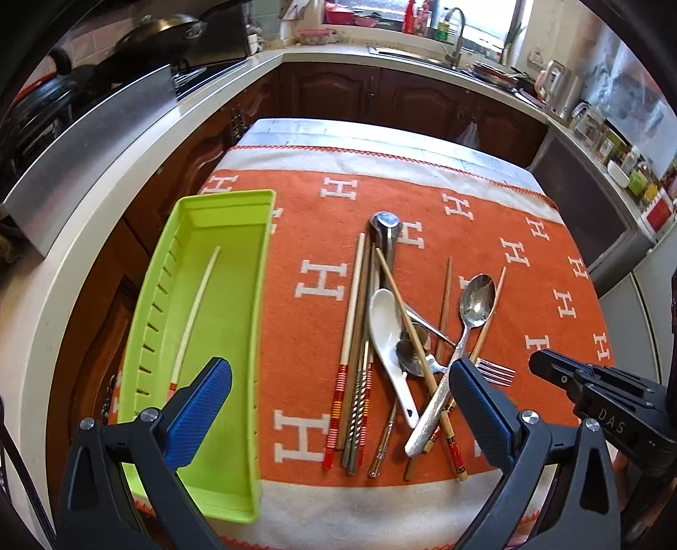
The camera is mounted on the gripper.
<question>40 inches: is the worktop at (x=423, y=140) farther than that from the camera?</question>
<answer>No</answer>
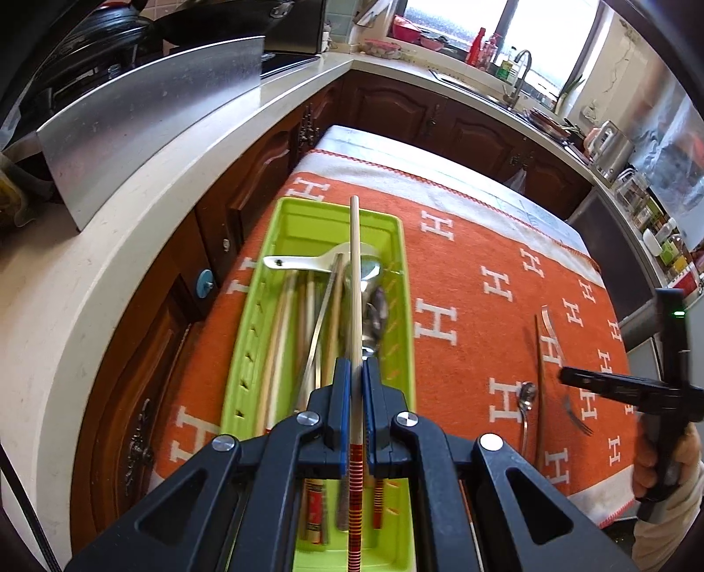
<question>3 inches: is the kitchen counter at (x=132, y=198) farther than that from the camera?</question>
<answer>Yes</answer>
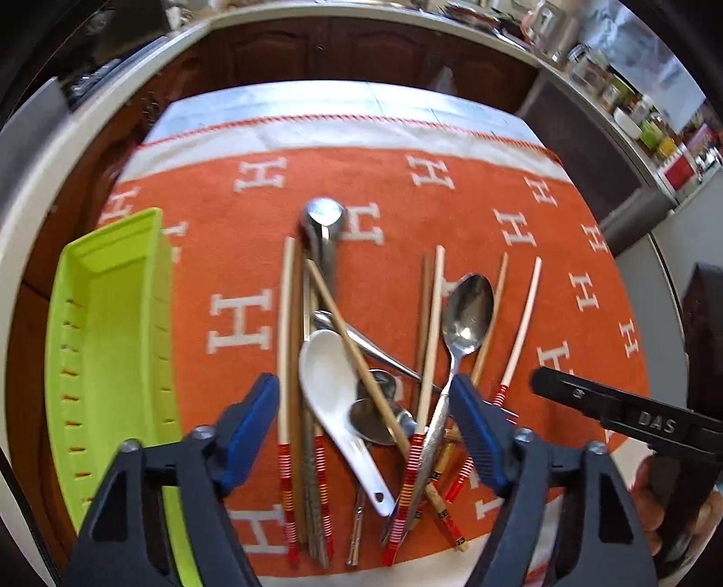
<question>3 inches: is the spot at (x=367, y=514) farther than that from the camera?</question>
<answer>Yes</answer>
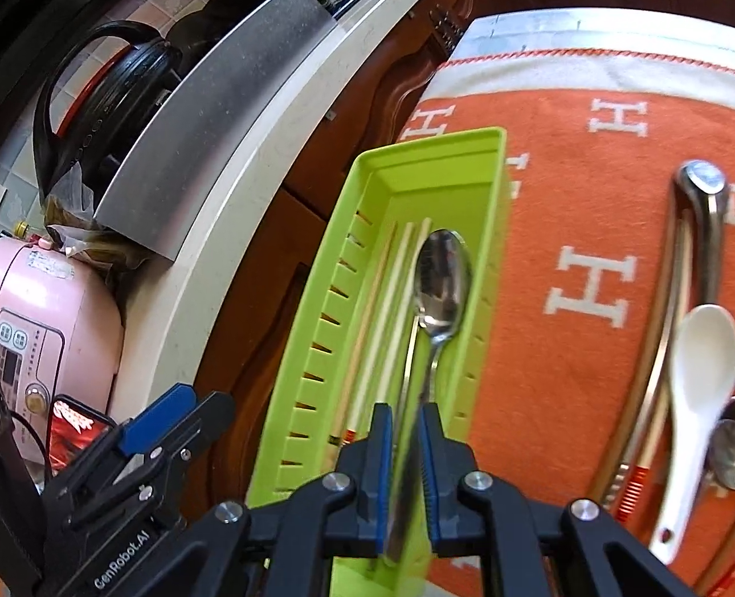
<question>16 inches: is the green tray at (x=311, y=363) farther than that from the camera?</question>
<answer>No</answer>
